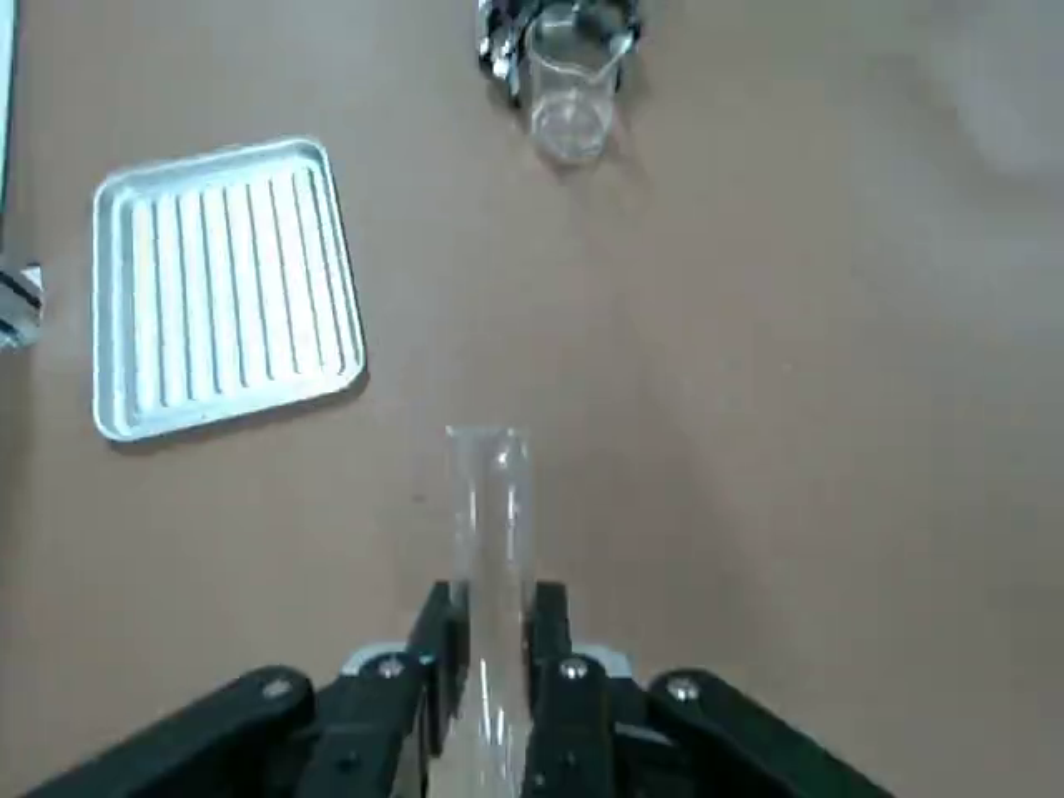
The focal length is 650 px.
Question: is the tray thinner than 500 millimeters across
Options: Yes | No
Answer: Yes

